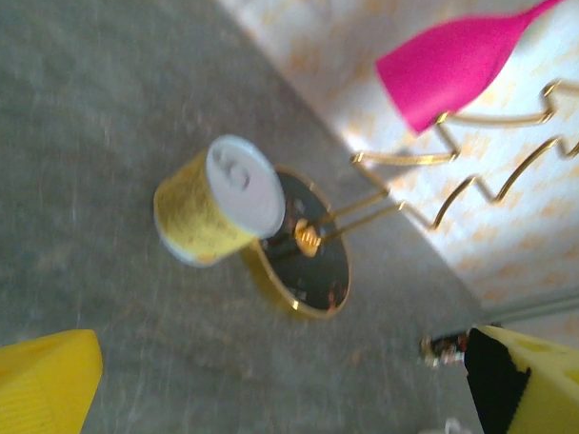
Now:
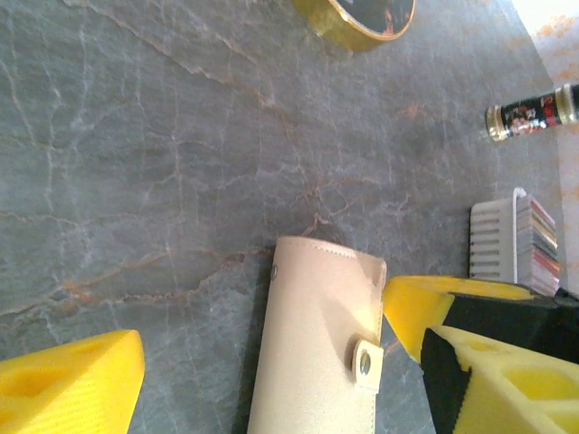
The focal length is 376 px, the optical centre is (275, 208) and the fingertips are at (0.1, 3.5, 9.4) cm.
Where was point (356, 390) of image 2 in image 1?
out of view
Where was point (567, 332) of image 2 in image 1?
out of view
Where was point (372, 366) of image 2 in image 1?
out of view
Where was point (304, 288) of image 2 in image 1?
out of view
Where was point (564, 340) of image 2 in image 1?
out of view
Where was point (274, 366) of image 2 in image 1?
out of view
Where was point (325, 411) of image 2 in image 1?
out of view
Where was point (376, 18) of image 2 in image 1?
[322, 301]
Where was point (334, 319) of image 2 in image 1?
out of view
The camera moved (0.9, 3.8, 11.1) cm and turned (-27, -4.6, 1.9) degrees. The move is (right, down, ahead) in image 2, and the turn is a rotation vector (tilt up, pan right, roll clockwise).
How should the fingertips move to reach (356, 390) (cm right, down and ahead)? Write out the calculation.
In image 1: out of view, so can't triangulate
Depth ≈ 16.5 cm
Right of the camera = (x − centre x) × depth ÷ focal length = (356 − 275) × 16.5 ÷ 376 = 3.6 cm
Down from the camera = (y − centre y) × depth ÷ focal length = (390 − 208) × 16.5 ÷ 376 = 8.0 cm
From the fingertips = (right, down, depth) − fingertips = (3.6, 8.0, 16.5) − (0.1, 3.5, 9.4) = (3.5, 4.5, 7.1) cm
Between the fingers? no
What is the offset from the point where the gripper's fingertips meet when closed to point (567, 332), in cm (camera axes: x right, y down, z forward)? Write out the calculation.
In image 1: out of view, so can't triangulate
Depth ≈ 14.1 cm
Right of the camera ≈ 11.1 cm
Down from the camera ≈ 4.7 cm
From the fingertips = (right, down, depth) − fingertips = (11.1, 4.7, 14.1) − (0.1, 3.5, 9.4) = (11.0, 1.2, 4.7) cm
Between the fingers? no
